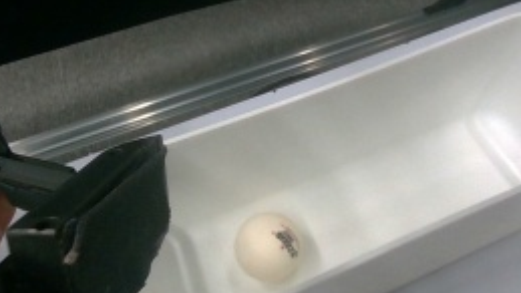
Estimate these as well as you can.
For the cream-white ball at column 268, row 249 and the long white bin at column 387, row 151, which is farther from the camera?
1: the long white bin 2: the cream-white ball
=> 1: the long white bin
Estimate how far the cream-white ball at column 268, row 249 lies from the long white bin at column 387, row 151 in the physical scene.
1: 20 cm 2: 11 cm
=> 2: 11 cm
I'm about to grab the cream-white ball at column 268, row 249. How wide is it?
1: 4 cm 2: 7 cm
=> 1: 4 cm
